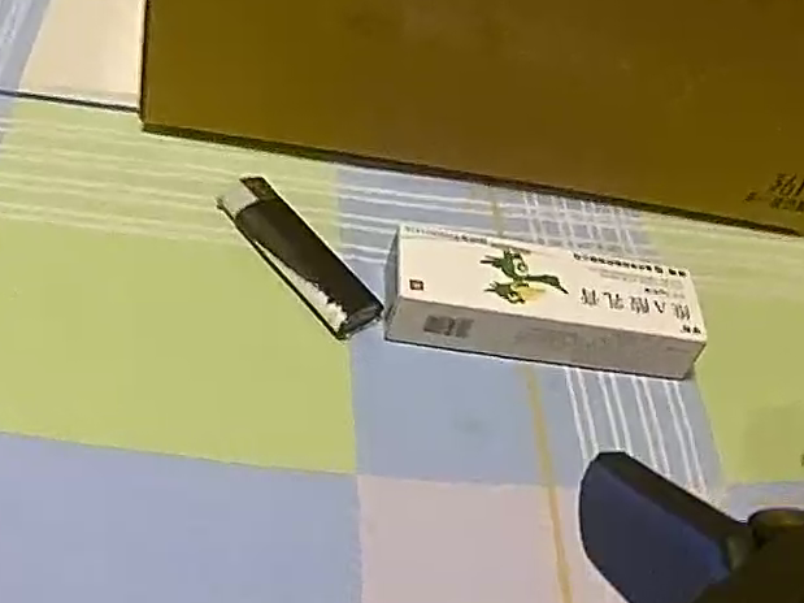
With the gripper fingers opening to 1.9 centimetres, is the white medicine box at (543, 299) narrow enough to fit between them?

no

With respect to the black lighter at (296, 277), is the white medicine box at (543, 299) on the right or the left as seen in the photo?

right

Imagine someone sliding the open cardboard box at (502, 76) over to the black lighter at (296, 277). Right or left, in the image?

left

in the photo, does the white medicine box at (543, 299) have to go down or up to get to the open cardboard box at (502, 76)?

up

Image-space vertical direction needed to move the black lighter at (296, 277) onto the open cardboard box at (502, 76): up or down?

up

